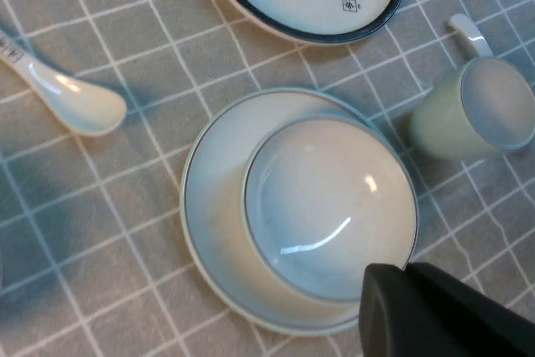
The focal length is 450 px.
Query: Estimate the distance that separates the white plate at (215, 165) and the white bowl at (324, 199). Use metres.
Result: About 0.086 m.
